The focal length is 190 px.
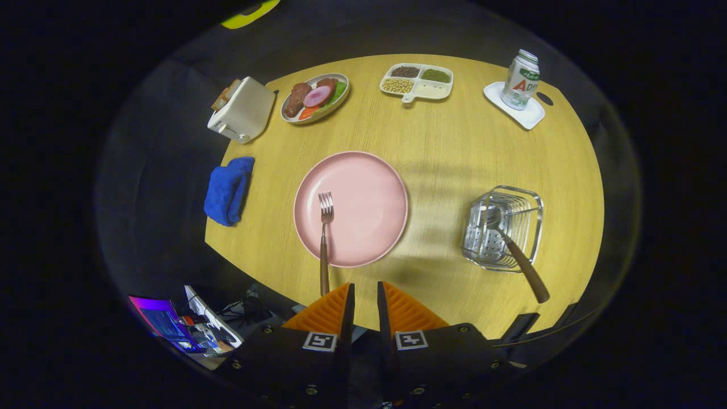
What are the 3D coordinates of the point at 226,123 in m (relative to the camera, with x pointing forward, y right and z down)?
(0.327, -0.370, -0.266)

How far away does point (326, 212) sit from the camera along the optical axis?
321 millimetres

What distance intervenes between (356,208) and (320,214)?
6.9cm

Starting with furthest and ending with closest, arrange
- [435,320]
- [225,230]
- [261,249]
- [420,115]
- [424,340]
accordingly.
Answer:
1. [225,230]
2. [261,249]
3. [420,115]
4. [435,320]
5. [424,340]

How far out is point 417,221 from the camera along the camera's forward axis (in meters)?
0.277

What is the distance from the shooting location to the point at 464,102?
0.904 ft

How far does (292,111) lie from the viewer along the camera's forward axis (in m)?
0.383

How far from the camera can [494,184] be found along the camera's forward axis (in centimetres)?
24.4

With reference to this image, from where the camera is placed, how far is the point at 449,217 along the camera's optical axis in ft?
0.860

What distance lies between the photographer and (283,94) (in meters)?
0.464

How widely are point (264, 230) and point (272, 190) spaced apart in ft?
0.354

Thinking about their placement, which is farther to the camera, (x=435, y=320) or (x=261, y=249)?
(x=261, y=249)

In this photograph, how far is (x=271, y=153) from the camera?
408mm

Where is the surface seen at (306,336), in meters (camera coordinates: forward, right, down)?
(0.064, -0.028, 0.066)

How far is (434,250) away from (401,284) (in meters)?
0.079

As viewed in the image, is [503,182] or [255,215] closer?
[503,182]

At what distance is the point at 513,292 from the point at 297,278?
0.394m

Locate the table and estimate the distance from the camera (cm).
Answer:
(443,153), 27.9 cm
